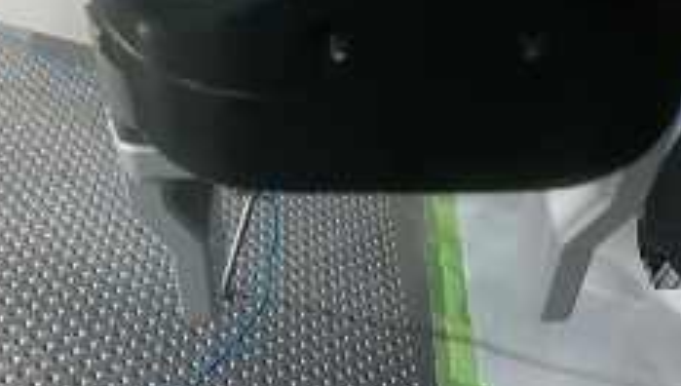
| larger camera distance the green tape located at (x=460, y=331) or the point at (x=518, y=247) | The point at (x=518, y=247). |
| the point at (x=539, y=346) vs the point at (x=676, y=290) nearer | The point at (x=539, y=346). |
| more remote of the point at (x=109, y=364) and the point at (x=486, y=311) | The point at (x=486, y=311). |
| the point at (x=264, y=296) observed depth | 77cm. |
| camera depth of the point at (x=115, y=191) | 84cm. |
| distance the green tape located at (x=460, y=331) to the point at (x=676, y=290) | 37cm. |
